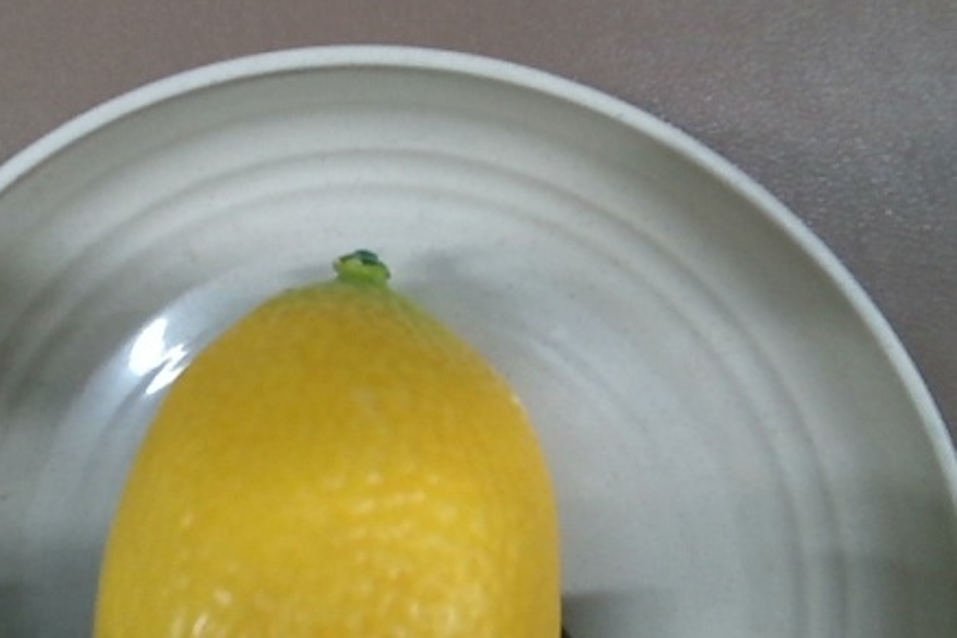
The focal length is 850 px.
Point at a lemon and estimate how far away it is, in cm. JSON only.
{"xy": [328, 612], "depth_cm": 9.9}
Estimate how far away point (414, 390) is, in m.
0.12
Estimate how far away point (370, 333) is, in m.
0.12
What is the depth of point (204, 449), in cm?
11.3
